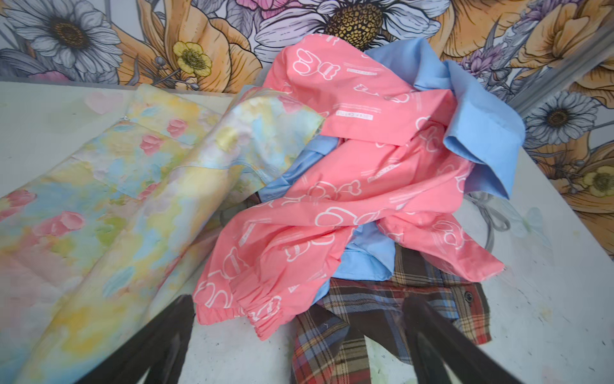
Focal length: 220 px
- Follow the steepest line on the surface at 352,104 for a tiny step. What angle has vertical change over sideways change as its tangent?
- Roughly 25°
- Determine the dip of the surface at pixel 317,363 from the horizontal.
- Roughly 22°
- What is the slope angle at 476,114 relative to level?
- Roughly 13°
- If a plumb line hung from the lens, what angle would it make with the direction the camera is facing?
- Roughly 33°
